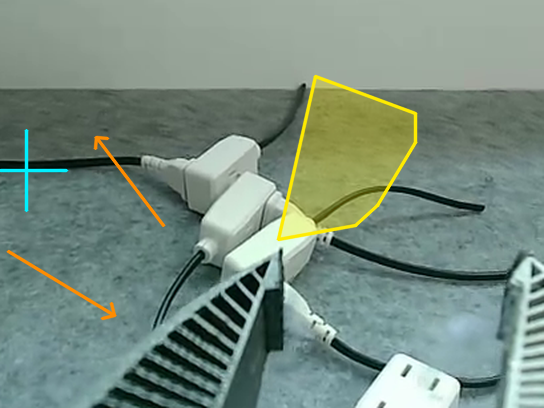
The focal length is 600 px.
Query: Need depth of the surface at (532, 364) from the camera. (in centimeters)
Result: 8.9
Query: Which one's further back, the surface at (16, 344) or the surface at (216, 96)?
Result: surface at (216, 96)
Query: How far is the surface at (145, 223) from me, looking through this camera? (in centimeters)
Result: 33.3
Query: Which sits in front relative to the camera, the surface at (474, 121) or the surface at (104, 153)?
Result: surface at (104, 153)
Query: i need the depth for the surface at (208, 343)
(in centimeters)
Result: 10.2
